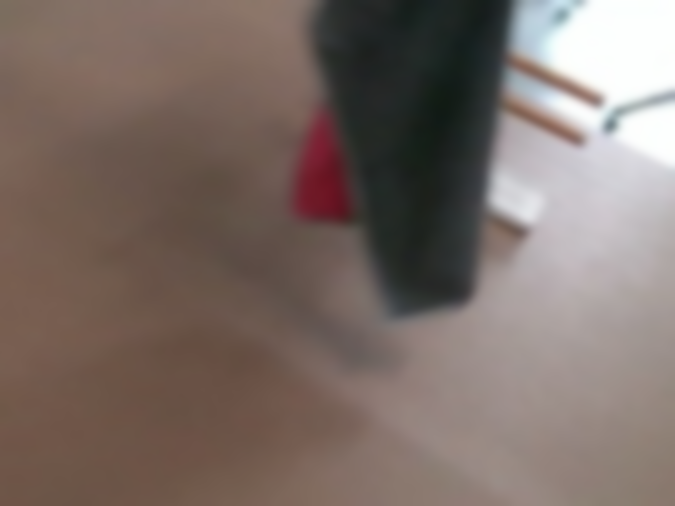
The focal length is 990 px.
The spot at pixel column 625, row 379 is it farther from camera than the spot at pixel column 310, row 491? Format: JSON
{"answer": true}
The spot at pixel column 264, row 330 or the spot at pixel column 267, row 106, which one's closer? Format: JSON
{"answer": "spot at pixel column 264, row 330"}
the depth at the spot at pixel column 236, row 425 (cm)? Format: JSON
{"answer_cm": 59.8}
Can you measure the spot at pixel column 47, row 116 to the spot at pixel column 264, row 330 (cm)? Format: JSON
{"answer_cm": 28.6}
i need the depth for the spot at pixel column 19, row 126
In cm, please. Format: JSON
{"answer_cm": 78.5}
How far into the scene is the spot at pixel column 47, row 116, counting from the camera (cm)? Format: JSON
{"answer_cm": 81.4}
